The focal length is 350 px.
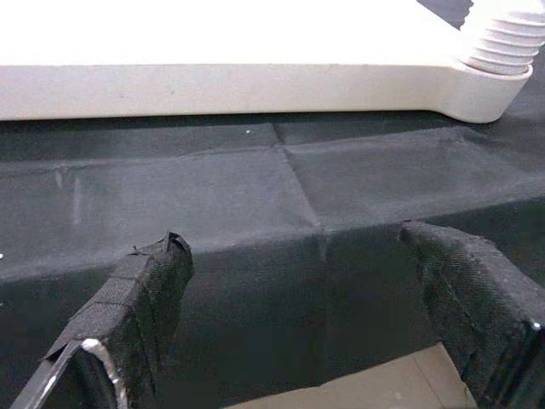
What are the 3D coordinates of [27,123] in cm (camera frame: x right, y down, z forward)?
(-15.6, -5.1, 21.7)

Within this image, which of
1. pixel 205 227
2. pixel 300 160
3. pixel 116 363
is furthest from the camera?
pixel 300 160

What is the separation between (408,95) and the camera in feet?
0.803

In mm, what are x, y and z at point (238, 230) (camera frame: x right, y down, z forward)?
(-18, 13, 170)

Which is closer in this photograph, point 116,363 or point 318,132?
point 116,363

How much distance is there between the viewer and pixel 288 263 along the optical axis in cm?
17.0

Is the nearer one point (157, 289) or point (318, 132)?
point (157, 289)

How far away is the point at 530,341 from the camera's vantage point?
0.062m

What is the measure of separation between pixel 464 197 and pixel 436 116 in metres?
0.094

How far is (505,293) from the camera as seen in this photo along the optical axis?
0.217 feet

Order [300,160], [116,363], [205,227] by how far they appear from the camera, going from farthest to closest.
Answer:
[300,160] > [205,227] > [116,363]

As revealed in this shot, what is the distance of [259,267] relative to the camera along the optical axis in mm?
166

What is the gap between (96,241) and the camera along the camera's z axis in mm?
160

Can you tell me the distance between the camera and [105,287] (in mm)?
73

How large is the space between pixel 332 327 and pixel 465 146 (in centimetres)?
15.5

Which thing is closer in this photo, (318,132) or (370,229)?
(370,229)

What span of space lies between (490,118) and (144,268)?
27.3cm

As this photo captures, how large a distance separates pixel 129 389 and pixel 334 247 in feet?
0.398

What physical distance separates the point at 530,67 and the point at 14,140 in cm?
33.7

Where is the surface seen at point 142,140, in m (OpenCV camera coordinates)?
(-0.083, -0.040, 0.216)

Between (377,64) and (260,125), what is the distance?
8.8 cm

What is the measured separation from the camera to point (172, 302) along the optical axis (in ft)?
0.291

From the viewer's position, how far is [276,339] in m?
0.187
